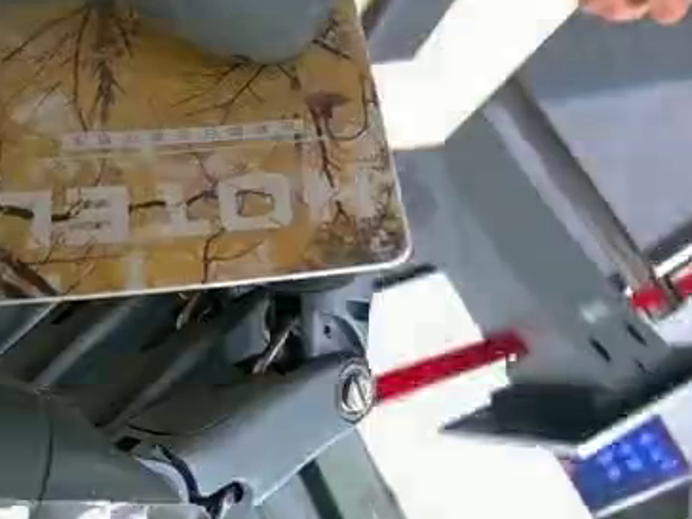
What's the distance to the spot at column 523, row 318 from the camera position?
about 147.1 cm
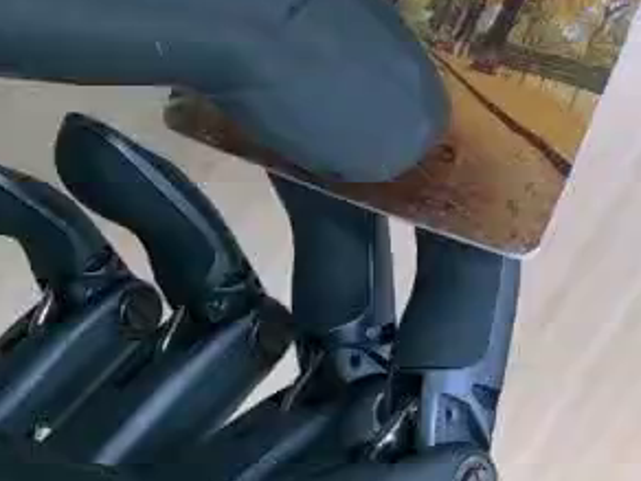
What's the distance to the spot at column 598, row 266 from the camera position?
about 24.3 cm
